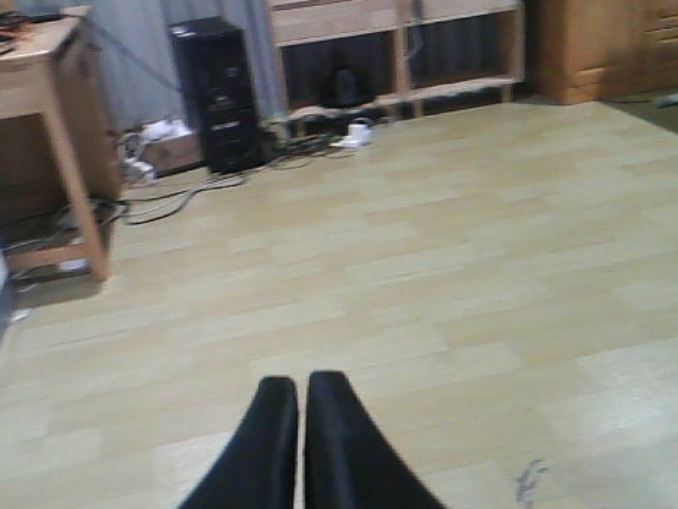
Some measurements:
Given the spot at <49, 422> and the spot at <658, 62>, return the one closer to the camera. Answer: spot at <49, 422>
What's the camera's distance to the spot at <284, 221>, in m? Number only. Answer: 2.54
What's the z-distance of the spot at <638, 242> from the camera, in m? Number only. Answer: 2.13
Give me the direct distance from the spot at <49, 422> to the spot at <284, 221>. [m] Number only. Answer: 1.14
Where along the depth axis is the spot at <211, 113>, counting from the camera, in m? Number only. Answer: 2.93
